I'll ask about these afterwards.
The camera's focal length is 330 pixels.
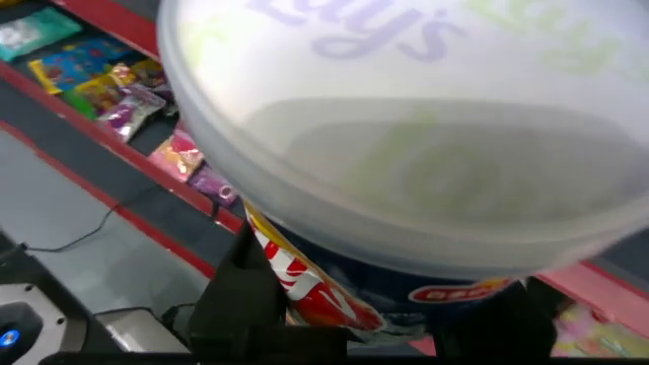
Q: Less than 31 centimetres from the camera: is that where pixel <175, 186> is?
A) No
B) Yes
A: A
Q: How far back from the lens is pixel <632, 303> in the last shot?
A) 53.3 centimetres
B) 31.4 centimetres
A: B
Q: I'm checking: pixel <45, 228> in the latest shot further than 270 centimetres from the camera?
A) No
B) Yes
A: A
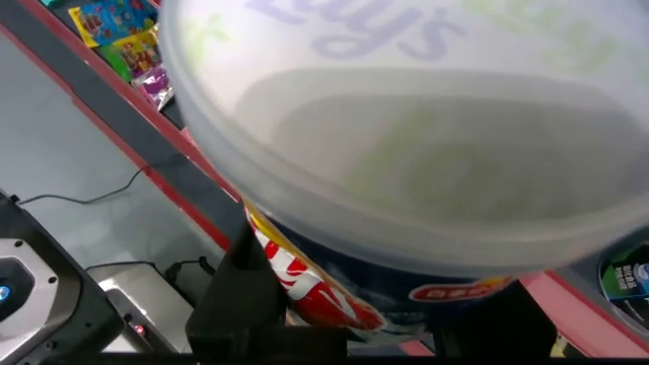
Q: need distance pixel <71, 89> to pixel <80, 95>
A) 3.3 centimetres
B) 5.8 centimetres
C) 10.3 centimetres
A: B
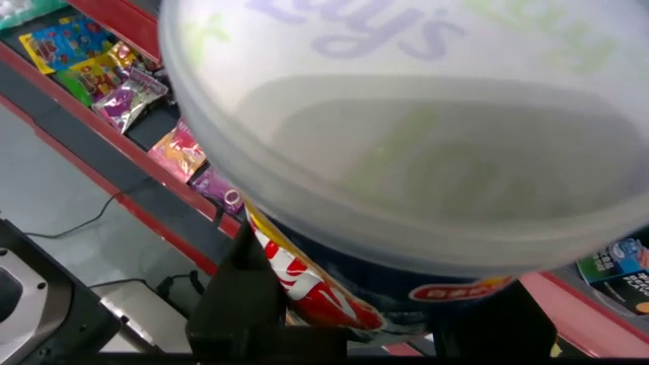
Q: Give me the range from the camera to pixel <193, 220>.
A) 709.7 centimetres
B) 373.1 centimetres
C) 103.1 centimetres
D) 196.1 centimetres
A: C
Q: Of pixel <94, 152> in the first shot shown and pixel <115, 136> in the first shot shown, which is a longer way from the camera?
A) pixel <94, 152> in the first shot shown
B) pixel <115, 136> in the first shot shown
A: A
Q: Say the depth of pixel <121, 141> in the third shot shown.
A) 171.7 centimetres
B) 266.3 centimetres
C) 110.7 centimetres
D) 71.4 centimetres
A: D
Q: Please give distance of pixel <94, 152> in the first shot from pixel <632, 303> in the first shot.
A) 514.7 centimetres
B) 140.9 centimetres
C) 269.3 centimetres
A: B
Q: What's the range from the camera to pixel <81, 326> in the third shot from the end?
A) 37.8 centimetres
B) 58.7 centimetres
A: A
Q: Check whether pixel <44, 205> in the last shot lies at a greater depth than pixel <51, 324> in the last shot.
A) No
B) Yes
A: B
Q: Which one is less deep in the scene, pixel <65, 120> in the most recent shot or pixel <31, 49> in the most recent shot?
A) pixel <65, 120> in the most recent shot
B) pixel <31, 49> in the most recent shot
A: B
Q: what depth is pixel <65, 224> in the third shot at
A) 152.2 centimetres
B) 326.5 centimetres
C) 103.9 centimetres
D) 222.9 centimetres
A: C
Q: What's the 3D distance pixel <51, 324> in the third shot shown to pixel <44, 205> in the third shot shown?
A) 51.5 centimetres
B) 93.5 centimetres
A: B
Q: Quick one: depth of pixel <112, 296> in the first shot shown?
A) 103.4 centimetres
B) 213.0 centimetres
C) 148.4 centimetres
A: A
